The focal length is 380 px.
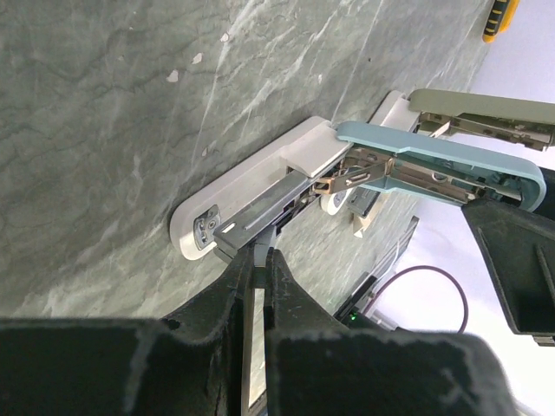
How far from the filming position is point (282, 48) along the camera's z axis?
0.156 metres

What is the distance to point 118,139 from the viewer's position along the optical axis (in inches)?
4.49

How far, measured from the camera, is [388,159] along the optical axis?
0.188m

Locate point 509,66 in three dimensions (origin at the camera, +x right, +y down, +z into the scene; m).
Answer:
(0.340, -0.208, 0.546)

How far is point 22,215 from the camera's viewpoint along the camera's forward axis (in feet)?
0.332

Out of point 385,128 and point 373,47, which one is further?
point 373,47

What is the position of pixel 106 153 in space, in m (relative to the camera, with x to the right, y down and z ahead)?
(-0.052, -0.016, 0.113)

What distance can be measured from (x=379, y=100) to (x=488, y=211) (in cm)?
12.8

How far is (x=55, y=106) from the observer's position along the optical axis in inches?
3.74

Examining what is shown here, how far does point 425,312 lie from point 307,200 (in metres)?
0.748

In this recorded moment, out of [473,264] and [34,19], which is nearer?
[34,19]

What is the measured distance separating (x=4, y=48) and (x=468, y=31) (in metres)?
0.418

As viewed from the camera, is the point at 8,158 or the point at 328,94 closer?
the point at 8,158

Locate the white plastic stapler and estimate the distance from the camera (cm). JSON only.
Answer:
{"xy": [292, 149], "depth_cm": 18.0}

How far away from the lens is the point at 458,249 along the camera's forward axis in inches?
28.10

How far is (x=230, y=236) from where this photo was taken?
0.149m

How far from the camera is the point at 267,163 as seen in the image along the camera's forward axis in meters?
0.174

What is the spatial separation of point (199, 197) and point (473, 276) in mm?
710
